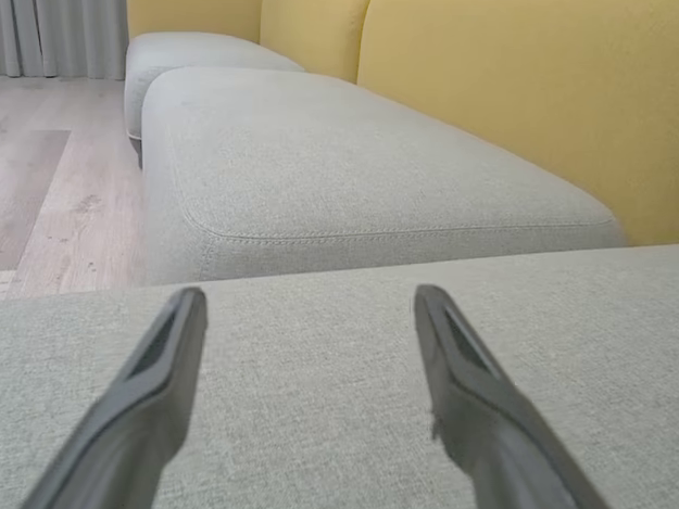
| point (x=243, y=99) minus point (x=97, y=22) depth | -2.071 m |
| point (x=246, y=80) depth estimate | 1.167 m |
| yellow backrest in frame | Yes |
